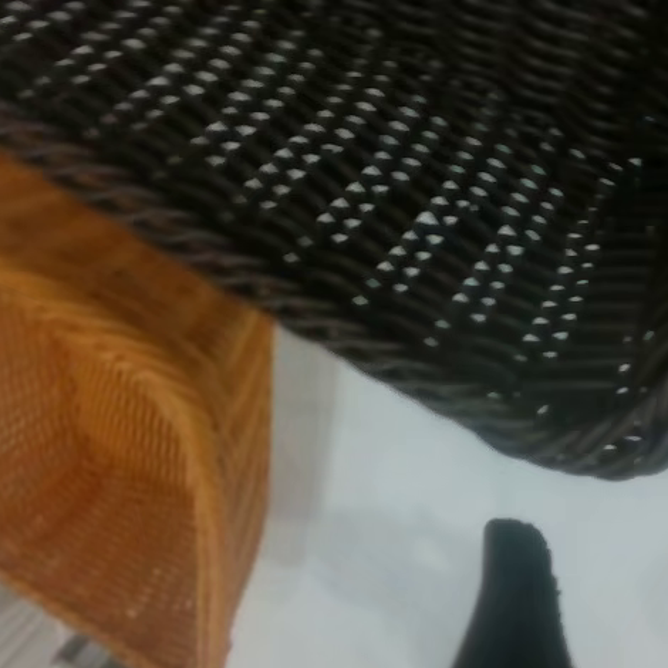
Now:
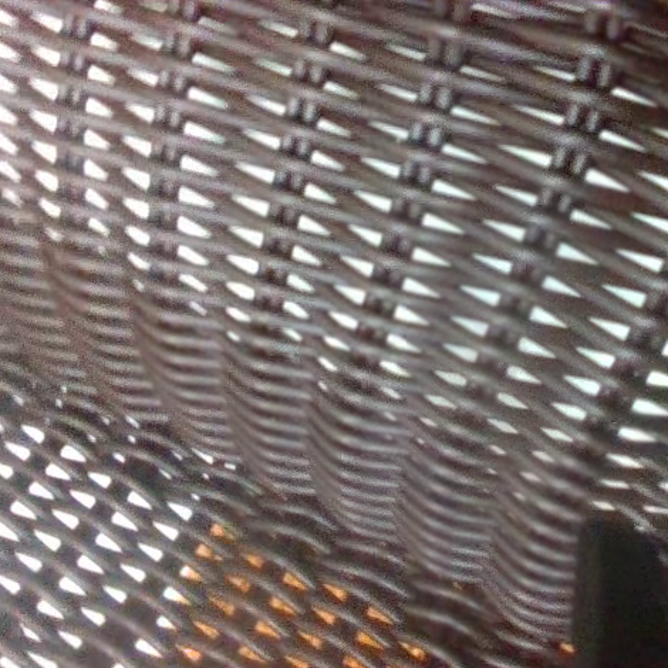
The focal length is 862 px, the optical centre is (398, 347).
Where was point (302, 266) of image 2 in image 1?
out of view
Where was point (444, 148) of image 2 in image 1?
out of view
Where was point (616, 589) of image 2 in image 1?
on the gripper
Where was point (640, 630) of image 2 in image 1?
on the gripper
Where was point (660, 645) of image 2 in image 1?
on the gripper
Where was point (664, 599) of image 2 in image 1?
on the gripper
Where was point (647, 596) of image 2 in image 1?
on the gripper
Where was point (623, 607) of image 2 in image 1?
on the gripper
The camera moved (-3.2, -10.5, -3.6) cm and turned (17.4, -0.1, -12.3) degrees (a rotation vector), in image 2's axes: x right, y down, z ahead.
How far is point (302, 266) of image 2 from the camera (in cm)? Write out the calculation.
Same point in image 1: out of view, so can't triangulate
Estimated depth ≈ 17.1 cm
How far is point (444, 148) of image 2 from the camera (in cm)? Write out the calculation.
Same point in image 1: out of view, so can't triangulate
Estimated depth ≈ 15.0 cm
